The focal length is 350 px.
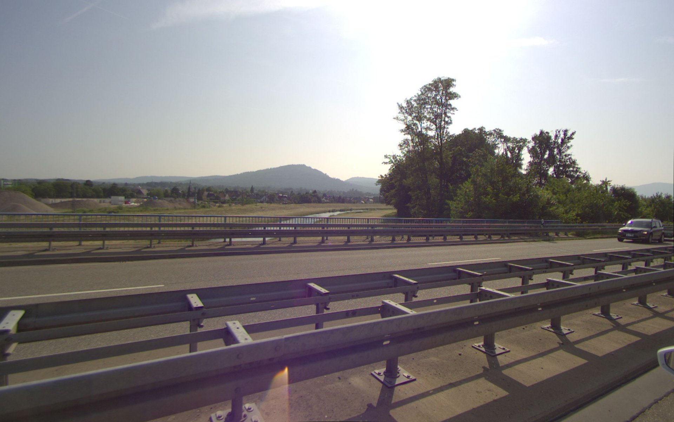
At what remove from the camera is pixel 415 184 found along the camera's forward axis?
209ft

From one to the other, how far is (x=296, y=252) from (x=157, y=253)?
458 centimetres

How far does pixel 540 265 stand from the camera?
691 centimetres

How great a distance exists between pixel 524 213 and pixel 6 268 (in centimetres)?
2933

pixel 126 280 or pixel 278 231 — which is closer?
pixel 126 280

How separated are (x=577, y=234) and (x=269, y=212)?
917 inches

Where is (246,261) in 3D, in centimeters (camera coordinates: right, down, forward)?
(-283, 140, 1053)

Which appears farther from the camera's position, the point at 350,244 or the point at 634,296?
the point at 350,244

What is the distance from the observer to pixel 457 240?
18.4 meters

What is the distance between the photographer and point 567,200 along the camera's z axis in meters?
37.9

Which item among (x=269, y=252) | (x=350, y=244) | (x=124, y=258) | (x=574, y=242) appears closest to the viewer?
(x=124, y=258)

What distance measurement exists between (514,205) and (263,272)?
23.5 metres

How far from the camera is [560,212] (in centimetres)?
3373

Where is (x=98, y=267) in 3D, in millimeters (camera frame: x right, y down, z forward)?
(-6320, 1356, 9039)

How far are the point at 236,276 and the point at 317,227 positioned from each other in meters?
6.56

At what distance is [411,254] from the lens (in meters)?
13.3

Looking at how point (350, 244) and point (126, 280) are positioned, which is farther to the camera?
point (350, 244)

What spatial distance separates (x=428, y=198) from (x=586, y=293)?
58.6 meters

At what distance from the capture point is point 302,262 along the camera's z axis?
34.9 ft

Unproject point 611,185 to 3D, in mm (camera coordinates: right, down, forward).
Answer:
(31265, -3076, 39765)

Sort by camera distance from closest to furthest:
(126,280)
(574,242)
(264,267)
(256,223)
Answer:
1. (126,280)
2. (264,267)
3. (256,223)
4. (574,242)

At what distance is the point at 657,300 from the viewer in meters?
5.89

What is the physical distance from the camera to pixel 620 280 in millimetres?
4525
